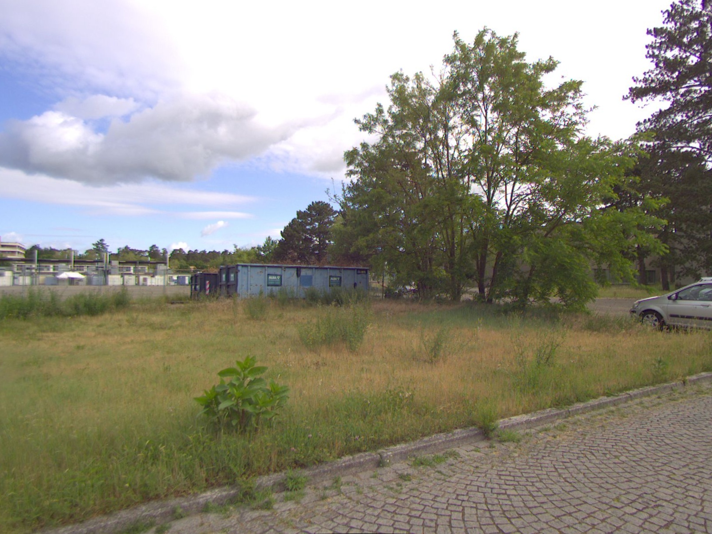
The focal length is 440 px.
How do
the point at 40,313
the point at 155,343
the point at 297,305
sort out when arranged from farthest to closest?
the point at 297,305 > the point at 40,313 > the point at 155,343

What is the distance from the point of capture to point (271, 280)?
18790mm

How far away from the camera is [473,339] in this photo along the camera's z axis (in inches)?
390

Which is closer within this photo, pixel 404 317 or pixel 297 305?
pixel 404 317

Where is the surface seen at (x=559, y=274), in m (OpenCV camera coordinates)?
(5.79, 0.22, 12.36)

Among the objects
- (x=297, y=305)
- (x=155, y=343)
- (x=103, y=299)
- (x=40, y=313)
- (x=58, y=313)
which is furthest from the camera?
(x=297, y=305)

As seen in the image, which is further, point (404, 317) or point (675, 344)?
point (404, 317)

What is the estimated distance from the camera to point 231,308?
15.2 metres

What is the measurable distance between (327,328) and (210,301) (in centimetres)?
788

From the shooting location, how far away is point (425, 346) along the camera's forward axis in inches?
320

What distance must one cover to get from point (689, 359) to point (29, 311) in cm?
1464

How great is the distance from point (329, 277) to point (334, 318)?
423 inches

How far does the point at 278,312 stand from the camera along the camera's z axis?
14.0 meters

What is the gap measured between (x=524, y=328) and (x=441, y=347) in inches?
159

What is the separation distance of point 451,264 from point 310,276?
271 inches

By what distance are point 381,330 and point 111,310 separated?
8916 millimetres

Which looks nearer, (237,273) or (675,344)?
(675,344)

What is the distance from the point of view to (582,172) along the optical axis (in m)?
12.0

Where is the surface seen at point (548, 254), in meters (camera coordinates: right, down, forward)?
(5.40, -0.32, 12.19)

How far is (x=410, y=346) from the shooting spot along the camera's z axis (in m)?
8.72

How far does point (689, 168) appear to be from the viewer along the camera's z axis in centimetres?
2640

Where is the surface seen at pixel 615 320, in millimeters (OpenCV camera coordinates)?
(7184, 1410, 11952)

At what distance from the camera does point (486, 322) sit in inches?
475
